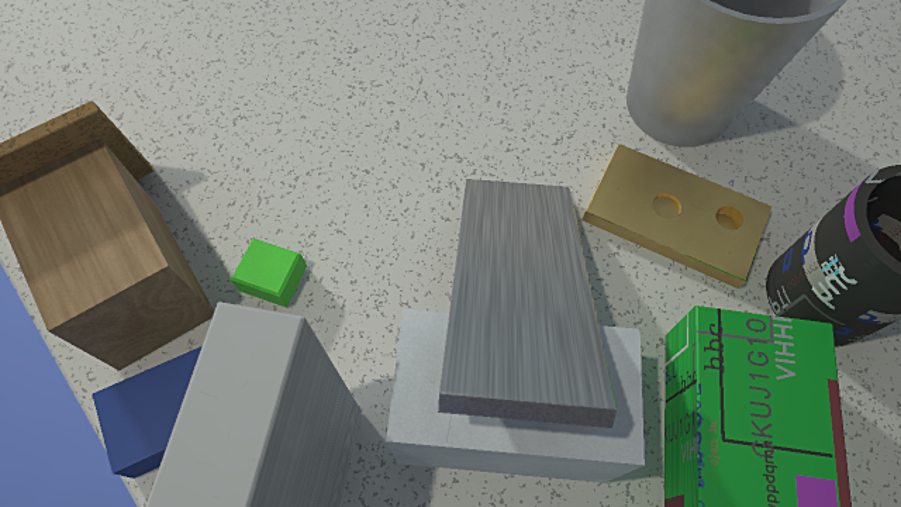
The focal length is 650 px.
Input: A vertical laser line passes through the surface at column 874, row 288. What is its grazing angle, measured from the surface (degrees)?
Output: 0°
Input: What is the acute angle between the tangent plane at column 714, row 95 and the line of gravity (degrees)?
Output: 7°
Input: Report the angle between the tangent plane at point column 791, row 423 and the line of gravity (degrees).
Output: 90°
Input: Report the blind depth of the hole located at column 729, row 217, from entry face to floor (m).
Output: 0.008 m
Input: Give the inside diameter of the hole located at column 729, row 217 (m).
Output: 0.014 m
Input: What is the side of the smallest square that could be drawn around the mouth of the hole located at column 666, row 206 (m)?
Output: 0.015 m
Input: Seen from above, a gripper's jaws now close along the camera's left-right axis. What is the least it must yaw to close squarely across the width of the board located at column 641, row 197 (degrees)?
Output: 63°
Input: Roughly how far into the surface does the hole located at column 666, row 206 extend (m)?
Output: 0.003 m
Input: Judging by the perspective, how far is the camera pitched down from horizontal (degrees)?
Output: 65°
